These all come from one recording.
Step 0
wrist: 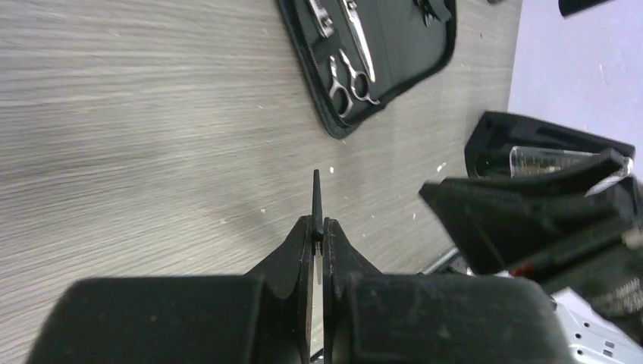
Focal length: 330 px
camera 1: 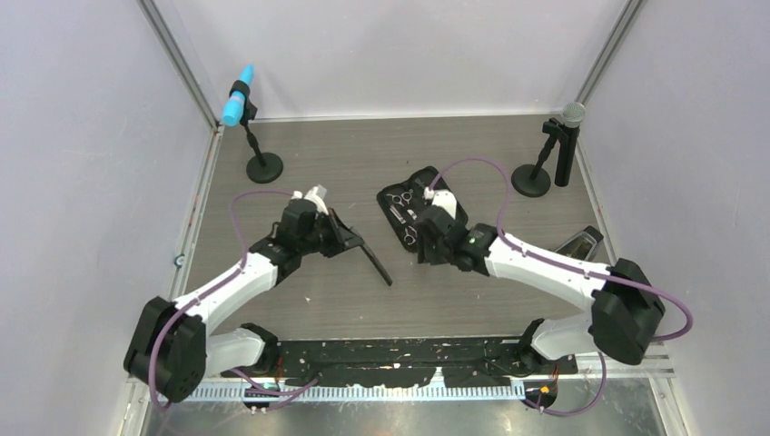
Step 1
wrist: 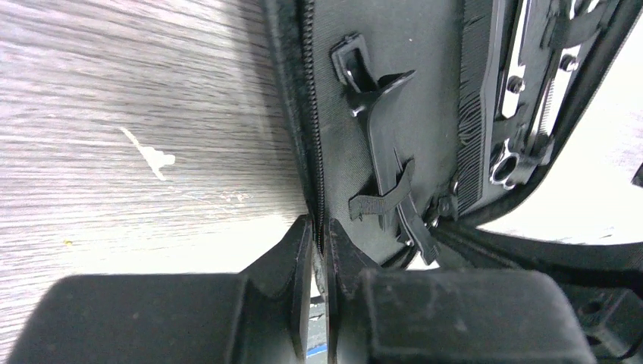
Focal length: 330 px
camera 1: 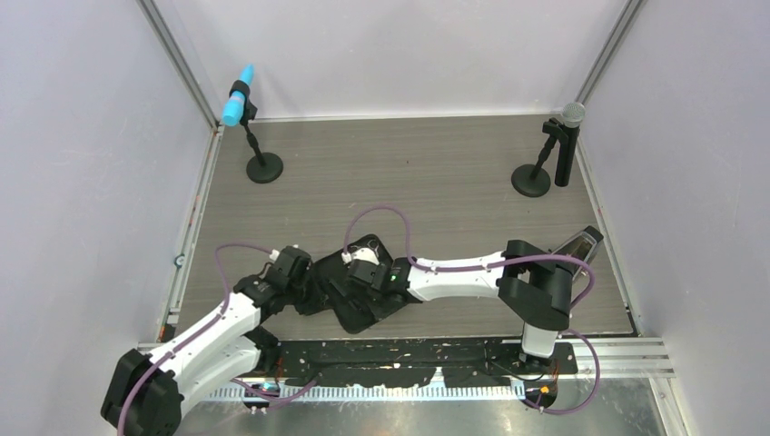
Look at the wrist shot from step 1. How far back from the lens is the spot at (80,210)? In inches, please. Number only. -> 4.3
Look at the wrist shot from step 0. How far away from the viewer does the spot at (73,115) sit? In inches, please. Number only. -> 6.3
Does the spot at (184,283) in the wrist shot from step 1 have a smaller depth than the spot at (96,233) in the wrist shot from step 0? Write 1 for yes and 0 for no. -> 1
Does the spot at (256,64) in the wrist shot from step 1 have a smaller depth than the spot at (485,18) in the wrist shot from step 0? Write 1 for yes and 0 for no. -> 1
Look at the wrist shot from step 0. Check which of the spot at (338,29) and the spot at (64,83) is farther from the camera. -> spot at (338,29)
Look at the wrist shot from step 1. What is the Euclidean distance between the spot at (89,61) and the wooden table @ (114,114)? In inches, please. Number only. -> 0.6
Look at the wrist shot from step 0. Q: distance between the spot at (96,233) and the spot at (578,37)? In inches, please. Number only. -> 29.9
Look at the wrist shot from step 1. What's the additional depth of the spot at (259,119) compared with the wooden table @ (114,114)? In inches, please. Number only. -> 1.0
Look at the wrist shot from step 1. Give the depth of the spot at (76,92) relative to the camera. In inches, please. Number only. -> 3.5
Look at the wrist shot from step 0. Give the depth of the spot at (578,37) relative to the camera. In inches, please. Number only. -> 22.7
